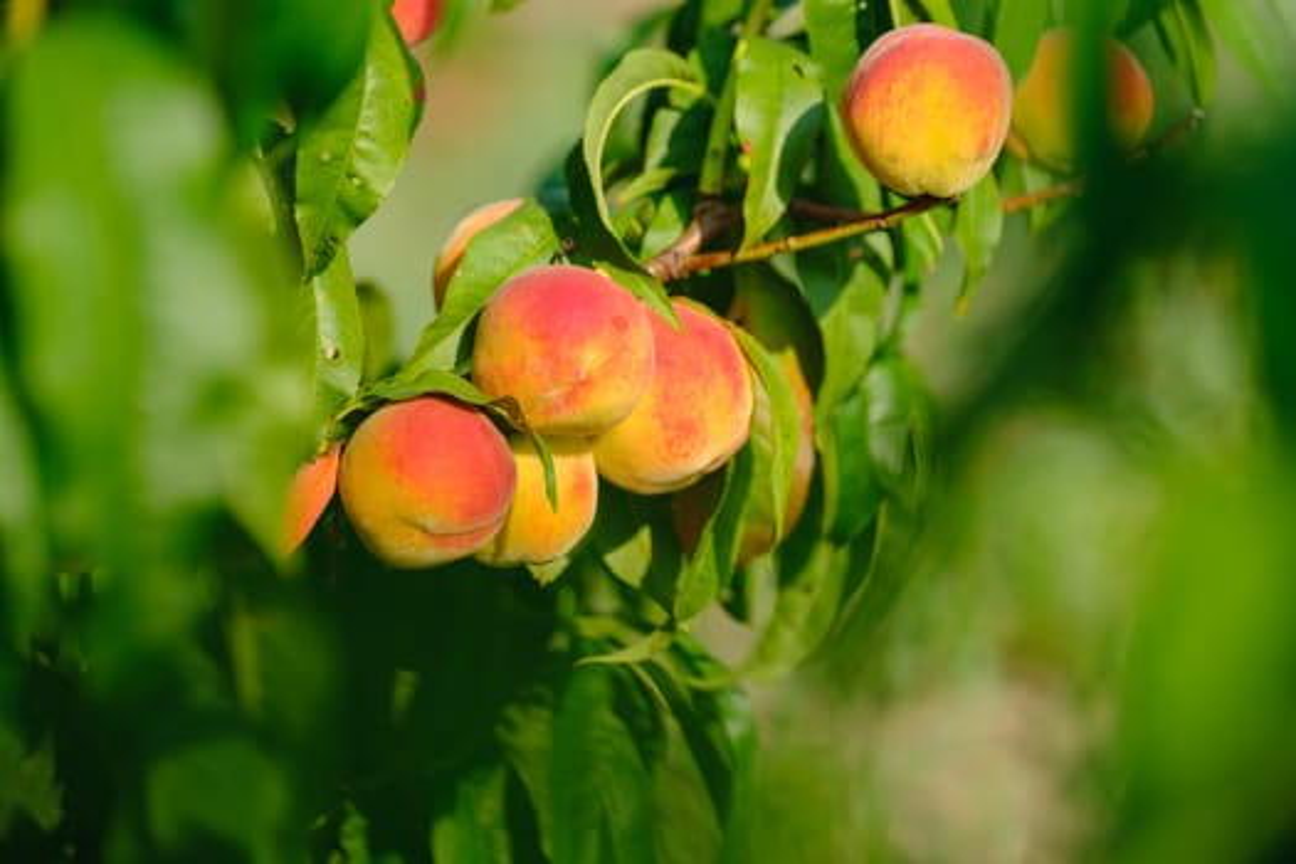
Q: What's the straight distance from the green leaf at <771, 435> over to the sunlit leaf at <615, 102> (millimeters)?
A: approx. 137 mm
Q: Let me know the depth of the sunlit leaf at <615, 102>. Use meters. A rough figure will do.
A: approx. 1.11 m
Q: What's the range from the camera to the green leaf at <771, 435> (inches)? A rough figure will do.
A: approx. 44 in
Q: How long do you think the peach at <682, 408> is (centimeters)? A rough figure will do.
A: approx. 7 cm
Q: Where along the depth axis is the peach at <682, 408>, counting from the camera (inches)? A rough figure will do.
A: approx. 42 in
